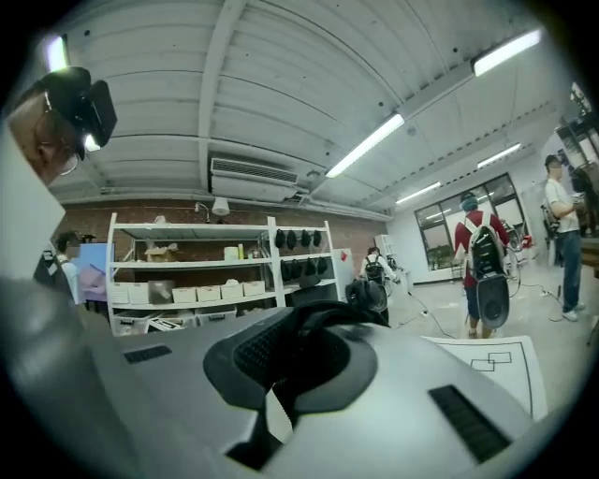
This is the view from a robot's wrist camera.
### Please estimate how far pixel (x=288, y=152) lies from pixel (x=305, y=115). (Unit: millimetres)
645

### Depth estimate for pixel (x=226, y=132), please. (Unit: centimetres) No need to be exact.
139

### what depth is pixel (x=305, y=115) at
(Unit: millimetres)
1349

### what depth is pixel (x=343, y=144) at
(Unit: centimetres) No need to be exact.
185

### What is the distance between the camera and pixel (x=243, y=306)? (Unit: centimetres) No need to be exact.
195

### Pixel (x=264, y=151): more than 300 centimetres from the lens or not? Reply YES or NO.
NO

